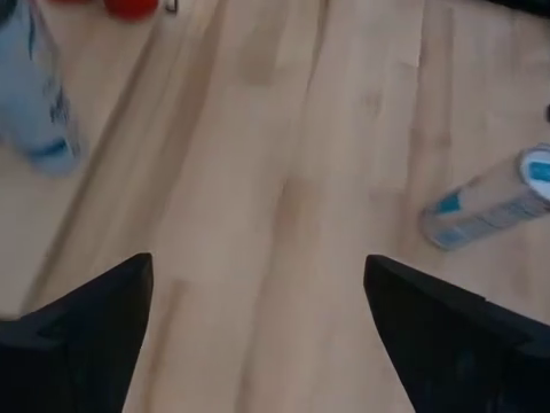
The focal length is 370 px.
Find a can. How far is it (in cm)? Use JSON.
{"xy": [535, 184], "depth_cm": 27.4}
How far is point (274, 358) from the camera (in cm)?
33.6
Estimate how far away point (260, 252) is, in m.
0.370
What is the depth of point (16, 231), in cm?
30.4
